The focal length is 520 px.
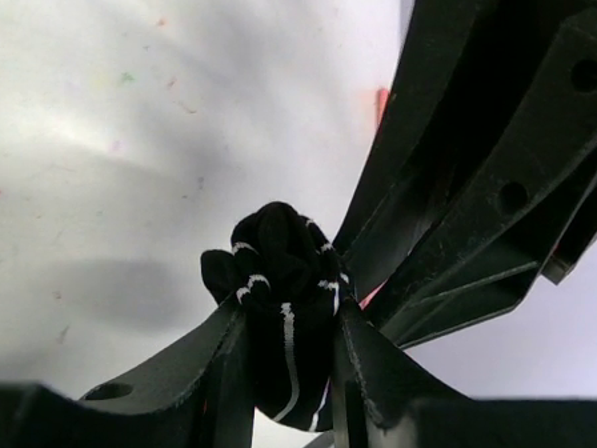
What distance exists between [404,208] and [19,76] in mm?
133

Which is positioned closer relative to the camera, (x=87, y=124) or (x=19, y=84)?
(x=19, y=84)

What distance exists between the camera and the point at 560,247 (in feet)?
0.563

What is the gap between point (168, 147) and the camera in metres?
0.249

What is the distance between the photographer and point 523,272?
6.63 inches

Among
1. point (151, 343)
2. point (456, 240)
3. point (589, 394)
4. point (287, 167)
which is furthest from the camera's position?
point (589, 394)

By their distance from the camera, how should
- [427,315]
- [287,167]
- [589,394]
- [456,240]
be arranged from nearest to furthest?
[456,240]
[427,315]
[287,167]
[589,394]

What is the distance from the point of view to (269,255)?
5.25 inches

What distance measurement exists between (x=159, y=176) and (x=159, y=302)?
58 millimetres

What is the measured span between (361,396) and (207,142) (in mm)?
225

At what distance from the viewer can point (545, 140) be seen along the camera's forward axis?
12.1 cm

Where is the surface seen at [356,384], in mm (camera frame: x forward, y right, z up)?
(80, 9, -25)

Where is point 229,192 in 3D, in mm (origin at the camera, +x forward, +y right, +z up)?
(302, -39, 18)

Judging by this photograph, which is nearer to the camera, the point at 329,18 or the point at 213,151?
the point at 213,151

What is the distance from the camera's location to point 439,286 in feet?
0.497

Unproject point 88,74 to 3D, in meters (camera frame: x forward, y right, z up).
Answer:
(0.203, -0.080, 0.058)

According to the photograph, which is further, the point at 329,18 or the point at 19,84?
the point at 329,18

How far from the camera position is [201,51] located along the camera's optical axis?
27.4 centimetres

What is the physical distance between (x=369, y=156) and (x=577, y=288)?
60.1cm

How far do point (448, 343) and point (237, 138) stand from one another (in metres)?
0.502

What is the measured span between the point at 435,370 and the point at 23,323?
617mm

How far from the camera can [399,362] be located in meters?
0.089

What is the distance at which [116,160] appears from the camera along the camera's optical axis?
21.8 cm
